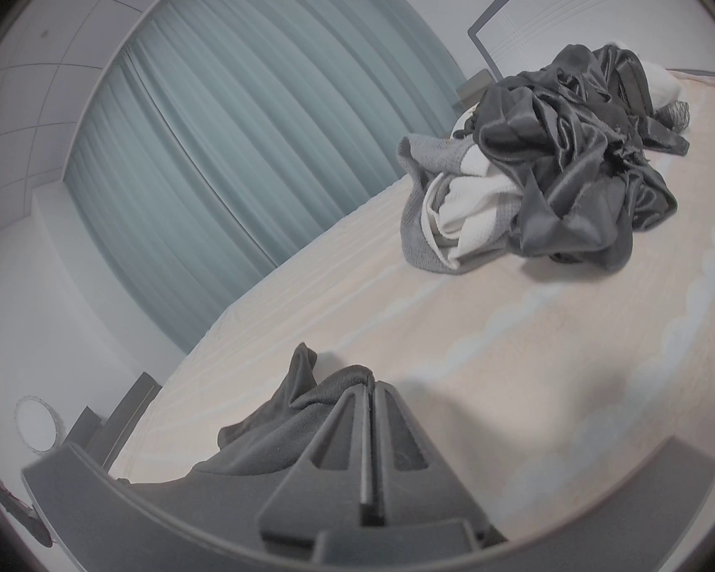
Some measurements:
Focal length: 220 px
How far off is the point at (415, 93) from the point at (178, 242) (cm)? approx. 195.1 cm
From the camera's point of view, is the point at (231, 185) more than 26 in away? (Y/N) Y
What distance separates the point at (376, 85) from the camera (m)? approx. 0.945 m
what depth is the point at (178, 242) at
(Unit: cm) approx. 137.9 cm
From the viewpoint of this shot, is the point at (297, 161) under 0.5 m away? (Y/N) N
